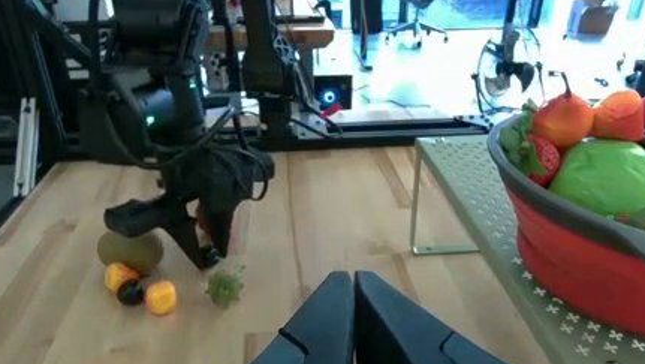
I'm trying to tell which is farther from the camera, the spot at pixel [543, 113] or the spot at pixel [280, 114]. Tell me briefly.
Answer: The spot at pixel [280, 114] sits farther back.
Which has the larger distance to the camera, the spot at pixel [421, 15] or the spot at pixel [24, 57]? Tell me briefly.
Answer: The spot at pixel [421, 15] is further.
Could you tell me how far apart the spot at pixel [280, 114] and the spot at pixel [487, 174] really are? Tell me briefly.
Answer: roughly 43.6 centimeters
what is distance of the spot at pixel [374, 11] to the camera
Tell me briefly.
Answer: Estimated at 362.1 centimeters.
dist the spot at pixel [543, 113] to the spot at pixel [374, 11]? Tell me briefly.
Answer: That's roughly 355.1 centimeters.
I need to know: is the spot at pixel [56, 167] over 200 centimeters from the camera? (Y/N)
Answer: N
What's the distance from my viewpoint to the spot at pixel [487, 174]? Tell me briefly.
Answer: Roughly 43.2 centimeters from the viewpoint.
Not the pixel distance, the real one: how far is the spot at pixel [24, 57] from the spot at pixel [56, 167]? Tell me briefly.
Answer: roughly 16.6 centimeters
